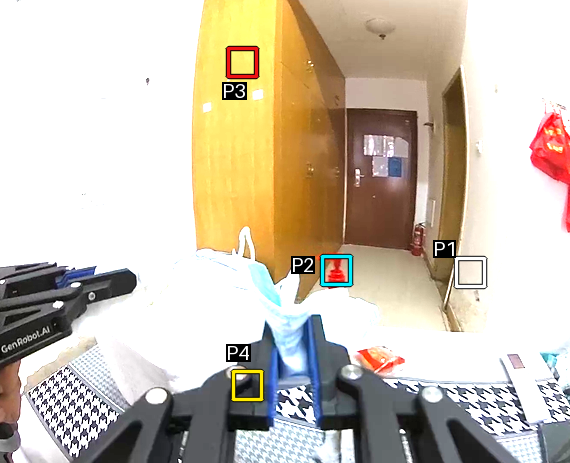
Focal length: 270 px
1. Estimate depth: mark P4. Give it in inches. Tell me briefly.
From the lens, mark P4 is about 2.7 inches away.
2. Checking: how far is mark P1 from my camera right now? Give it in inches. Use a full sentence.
The picture puts mark P1 at a depth of 56.9 inches.
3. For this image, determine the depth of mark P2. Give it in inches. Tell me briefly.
Mark P2 sits 15.1 inches from the camera.
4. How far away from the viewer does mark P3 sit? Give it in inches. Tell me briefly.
Mark P3 lies at roughly 53.8 inches from the camera.
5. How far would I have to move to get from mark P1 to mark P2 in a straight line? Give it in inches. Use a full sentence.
The distance of mark P1 from mark P2 is about 62.8 inches.
